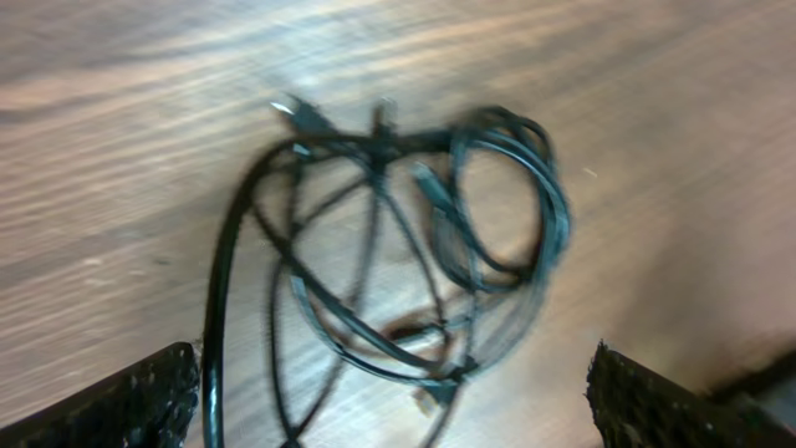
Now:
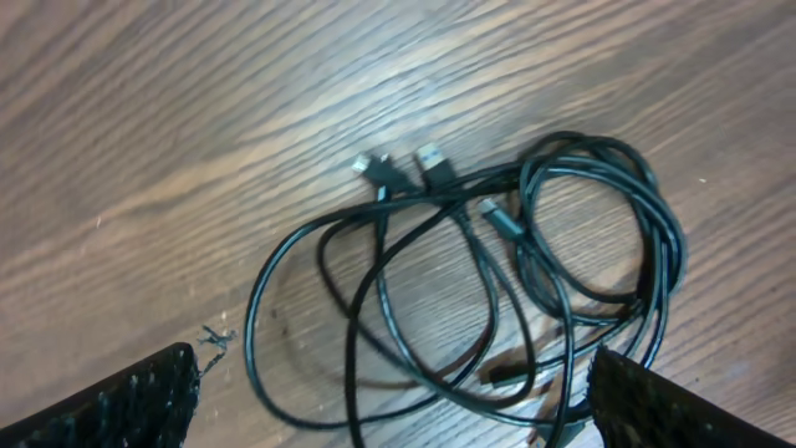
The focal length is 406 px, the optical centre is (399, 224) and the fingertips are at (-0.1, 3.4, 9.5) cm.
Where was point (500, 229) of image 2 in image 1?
[431, 197]
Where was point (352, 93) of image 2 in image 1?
[274, 23]
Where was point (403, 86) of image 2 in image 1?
[337, 30]
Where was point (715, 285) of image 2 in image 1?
[586, 266]
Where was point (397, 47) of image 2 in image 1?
out of view
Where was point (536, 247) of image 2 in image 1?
[461, 217]
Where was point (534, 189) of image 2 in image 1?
[466, 160]
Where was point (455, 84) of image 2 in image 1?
[391, 39]
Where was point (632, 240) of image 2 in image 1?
[529, 219]
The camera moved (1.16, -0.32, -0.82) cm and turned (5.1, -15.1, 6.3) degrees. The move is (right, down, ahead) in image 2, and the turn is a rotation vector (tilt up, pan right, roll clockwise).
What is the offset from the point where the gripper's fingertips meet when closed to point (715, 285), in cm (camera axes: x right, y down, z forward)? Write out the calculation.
In image 1: (586, 266)
Lens distortion: small, but the shift is too small to rely on once the turn is undone
Estimated depth: about 23.7 cm
Right of the camera: about 18.7 cm
Down from the camera: about 3.6 cm
From the fingertips = (right, down, depth) - fingertips = (18.7, 3.6, 23.7) - (-0.1, 3.4, 9.5) = (18.8, 0.2, 14.2) cm
Between the fingers? no
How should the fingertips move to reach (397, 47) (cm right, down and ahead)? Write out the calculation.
In image 1: out of view, so can't triangulate
Estimated depth: about 21.9 cm
Right of the camera = (x - centre x) * depth / focal length = (397 - 399) * 21.9 / 406 = -0.1 cm
Down from the camera = (y - centre y) * depth / focal length = (47 - 224) * 21.9 / 406 = -9.5 cm
From the fingertips = (right, down, depth) - fingertips = (-0.1, -9.5, 21.9) - (-0.1, 3.4, 9.5) = (0.0, -12.9, 12.4) cm
Between the fingers? no
